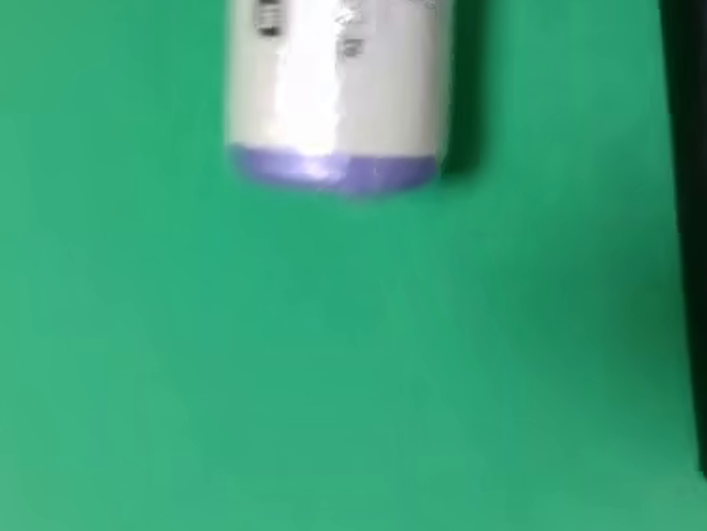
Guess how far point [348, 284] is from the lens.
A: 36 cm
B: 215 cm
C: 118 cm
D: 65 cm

A

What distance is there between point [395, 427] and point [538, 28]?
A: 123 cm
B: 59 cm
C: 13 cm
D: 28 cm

C

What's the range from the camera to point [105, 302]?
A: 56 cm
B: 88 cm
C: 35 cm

C

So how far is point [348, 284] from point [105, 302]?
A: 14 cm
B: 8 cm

B

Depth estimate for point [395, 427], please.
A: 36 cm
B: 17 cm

A

